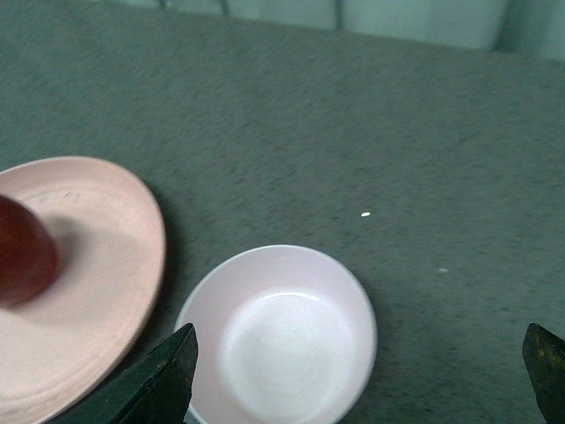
(1) Approach-axis distance from fingertips to the bowl seen at 282,343, please. In cm, please. Digits only.
Solution: 12.6
(2) Approach-axis distance from fingertips to the plate seen at 89,289, please. In cm, please. Digits only.
Solution: 17.4
(3) Approach-axis distance from fingertips to the apple seen at 23,250, please. In cm, please. Digits only.
Solution: 16.0
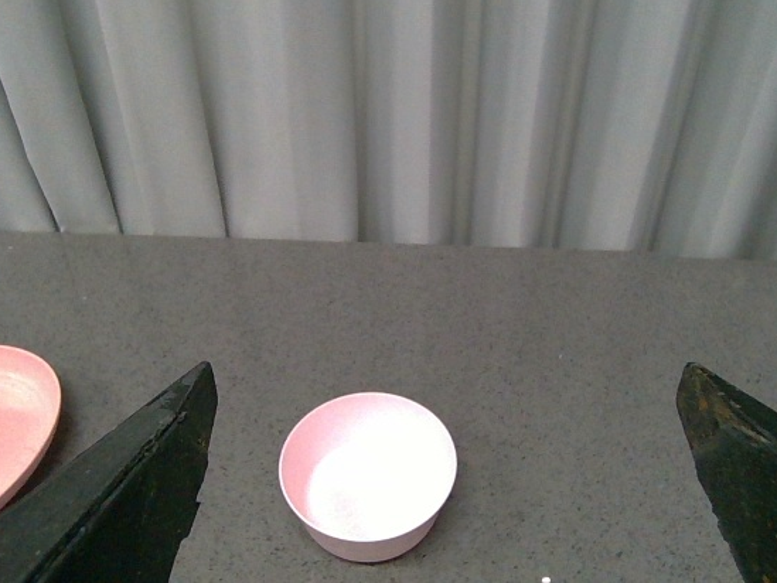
(4) Approach-axis distance from fingertips to the bowl seen at 368,474, please. In cm, please. Digits only.
Solution: 20.7
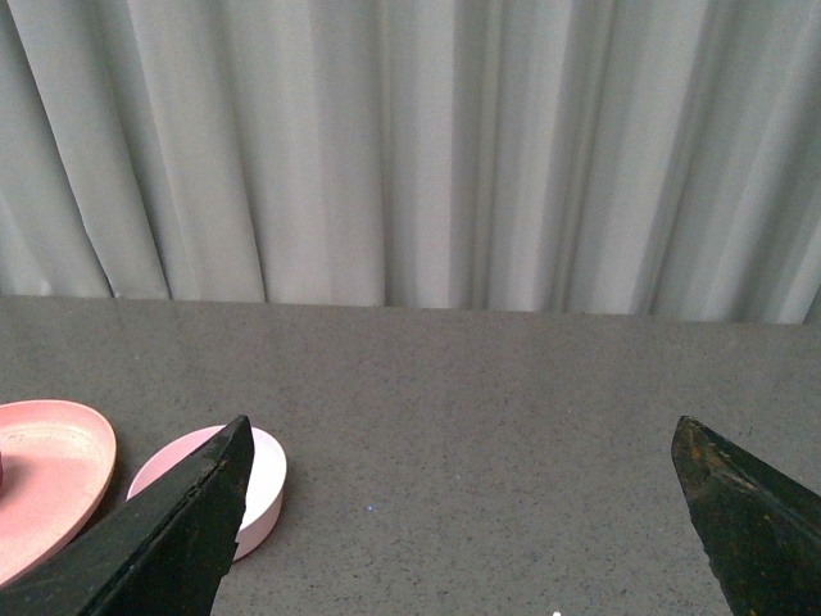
(5) Approach-axis distance from fingertips to the bowl seen at 271,481, please. In cm, please. Digits only.
Solution: 22.4
